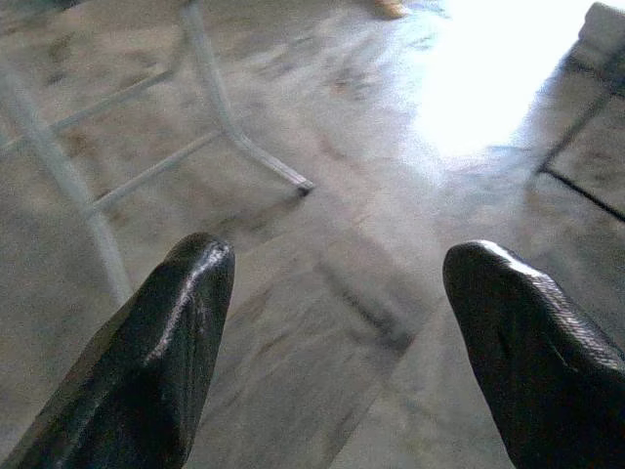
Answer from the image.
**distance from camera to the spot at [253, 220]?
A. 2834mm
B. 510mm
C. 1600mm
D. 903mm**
D.

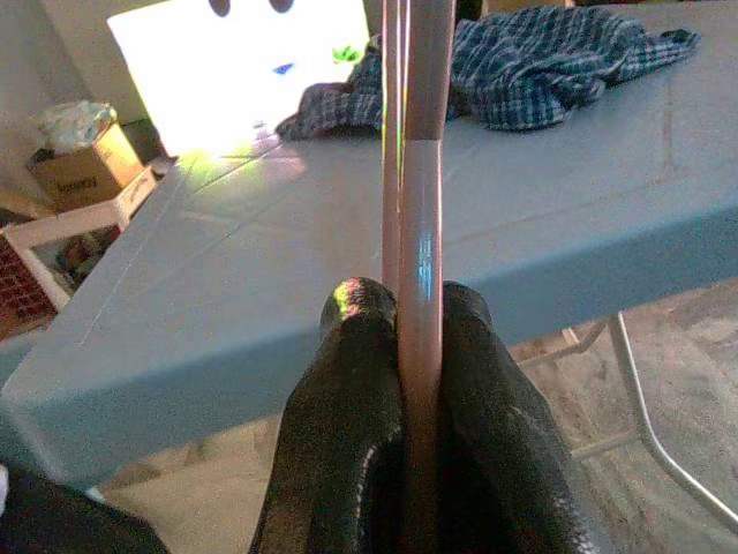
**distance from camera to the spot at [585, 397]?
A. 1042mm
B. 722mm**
A.

